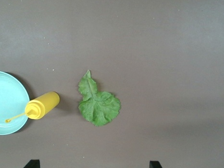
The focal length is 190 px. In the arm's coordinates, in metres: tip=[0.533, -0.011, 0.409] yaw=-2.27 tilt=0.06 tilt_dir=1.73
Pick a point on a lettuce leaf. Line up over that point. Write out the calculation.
Lettuce leaf: at (96, 102)
Where the gripper would land: (108, 96)
Offset right in the image ~ -0.036 m
Offset up in the image ~ -0.017 m
Image right, in the arm's axes = (cos(yaw), sin(yaw)) = (cos(-2.27), sin(-2.27)) = (-0.644, -0.765)
Image up, in the arm's axes = (-sin(yaw), cos(yaw)) = (0.765, -0.644)
Move = offset right * image right + offset up * image up = -0.036 * (-0.644, -0.765) + (-0.017) * (0.765, -0.644) = (0.010, 0.038) m
Target = tip + move = (0.533, -0.011) + (0.010, 0.038) = (0.543, 0.027) m
Distance to move = sqrt(0.010**2 + 0.038**2) = 0.039 m
Lined up to begin with (within 0.02 m)? 0.039 >= 0.02, so no
